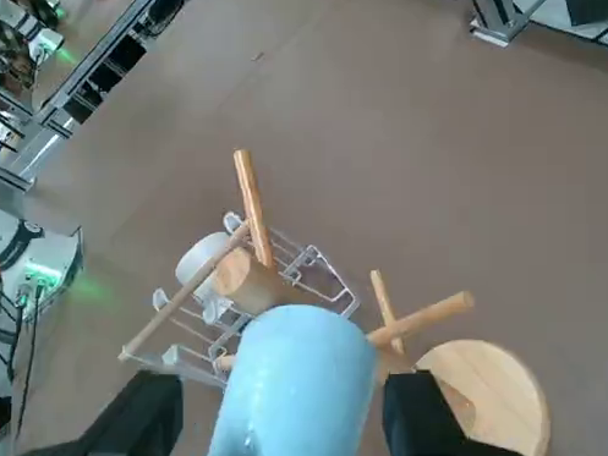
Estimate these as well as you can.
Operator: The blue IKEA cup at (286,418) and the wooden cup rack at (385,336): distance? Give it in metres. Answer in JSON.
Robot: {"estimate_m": 0.116}
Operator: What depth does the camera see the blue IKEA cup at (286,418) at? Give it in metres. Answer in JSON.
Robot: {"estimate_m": 0.198}
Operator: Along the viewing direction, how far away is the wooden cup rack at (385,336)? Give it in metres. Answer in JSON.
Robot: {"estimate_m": 0.297}
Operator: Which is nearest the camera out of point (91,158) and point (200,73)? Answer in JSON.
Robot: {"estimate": "point (200,73)"}
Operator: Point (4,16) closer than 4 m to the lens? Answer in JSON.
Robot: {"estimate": true}
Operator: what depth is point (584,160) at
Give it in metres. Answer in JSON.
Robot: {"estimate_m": 0.515}
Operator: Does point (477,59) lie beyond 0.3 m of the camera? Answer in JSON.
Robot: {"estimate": true}
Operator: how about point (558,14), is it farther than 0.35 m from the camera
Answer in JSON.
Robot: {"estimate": true}
